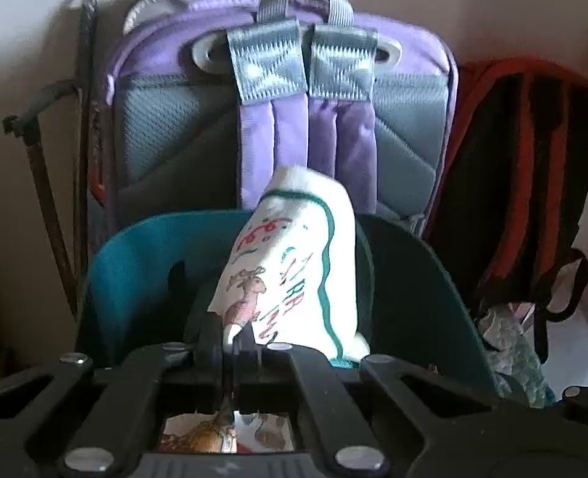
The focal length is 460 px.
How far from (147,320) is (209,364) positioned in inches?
10.29

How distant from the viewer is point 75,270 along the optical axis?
57.7cm

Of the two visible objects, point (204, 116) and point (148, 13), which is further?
point (148, 13)

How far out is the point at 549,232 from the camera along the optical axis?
1.871 ft

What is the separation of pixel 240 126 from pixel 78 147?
0.286 metres

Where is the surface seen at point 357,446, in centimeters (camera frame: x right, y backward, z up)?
(1.0, -6.4, -3.1)

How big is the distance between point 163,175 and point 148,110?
55 millimetres

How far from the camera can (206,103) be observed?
0.316 metres

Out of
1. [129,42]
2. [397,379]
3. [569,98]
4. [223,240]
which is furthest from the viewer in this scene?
[569,98]

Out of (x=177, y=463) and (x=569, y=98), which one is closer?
(x=177, y=463)

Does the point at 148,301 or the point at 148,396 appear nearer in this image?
the point at 148,396

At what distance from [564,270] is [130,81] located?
662 mm

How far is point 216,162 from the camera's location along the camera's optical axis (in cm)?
34.1

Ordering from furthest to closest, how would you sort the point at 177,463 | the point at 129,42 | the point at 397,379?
the point at 129,42 → the point at 397,379 → the point at 177,463

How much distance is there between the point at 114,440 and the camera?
6.2cm

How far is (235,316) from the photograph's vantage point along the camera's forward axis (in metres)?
0.126

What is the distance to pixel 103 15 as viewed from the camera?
43.6 centimetres

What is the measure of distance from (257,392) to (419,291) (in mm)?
233

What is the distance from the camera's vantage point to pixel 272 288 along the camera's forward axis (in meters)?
0.137

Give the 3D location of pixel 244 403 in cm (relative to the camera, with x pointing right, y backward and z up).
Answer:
(-1.0, -9.8, -3.7)

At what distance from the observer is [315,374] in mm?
89

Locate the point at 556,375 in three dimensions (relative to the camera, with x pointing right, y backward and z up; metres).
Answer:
(0.471, -0.695, -0.242)

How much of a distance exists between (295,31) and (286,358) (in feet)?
0.836
